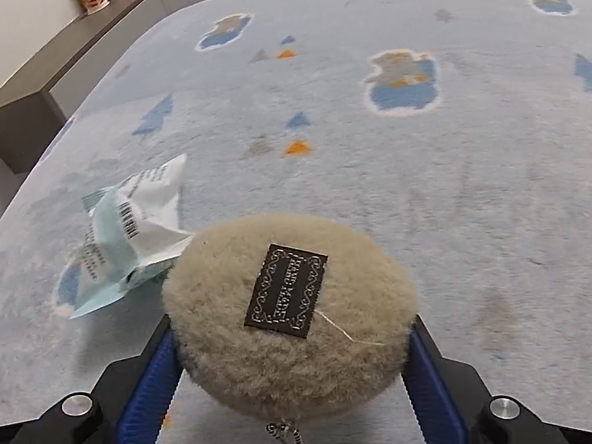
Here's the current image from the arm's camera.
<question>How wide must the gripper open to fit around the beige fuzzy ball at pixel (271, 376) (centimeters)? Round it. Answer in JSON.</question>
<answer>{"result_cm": 7}</answer>
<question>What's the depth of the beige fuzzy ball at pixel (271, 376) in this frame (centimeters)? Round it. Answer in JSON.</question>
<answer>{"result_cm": 10}</answer>
